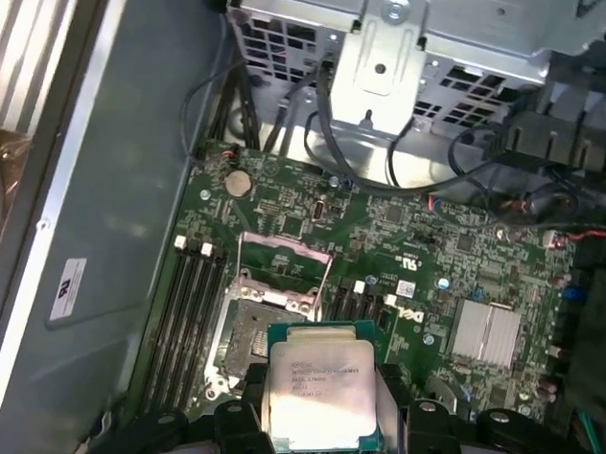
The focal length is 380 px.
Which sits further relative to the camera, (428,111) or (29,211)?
(428,111)

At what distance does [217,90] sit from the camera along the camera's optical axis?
0.315 metres

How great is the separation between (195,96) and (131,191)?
0.094m

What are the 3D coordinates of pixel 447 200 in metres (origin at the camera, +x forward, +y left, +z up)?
(0.296, -0.112, 0.020)

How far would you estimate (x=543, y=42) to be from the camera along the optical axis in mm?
211

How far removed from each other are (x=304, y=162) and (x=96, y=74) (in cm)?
17.0

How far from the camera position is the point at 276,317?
28.6 cm

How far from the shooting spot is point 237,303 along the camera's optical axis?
288 millimetres

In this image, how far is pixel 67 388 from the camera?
210mm

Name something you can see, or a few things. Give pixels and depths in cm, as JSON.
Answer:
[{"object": "cpu cover", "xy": [285, 269], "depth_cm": 29.2}]

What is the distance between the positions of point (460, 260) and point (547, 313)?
7.7cm

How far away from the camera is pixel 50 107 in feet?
0.488

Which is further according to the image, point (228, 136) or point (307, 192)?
point (228, 136)

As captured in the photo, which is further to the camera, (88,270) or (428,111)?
(428,111)

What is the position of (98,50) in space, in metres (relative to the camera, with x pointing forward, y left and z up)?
(0.151, 0.082, 0.071)

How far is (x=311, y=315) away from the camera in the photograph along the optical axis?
284 mm

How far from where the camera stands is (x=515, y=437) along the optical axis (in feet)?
0.314

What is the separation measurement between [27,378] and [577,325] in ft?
1.114
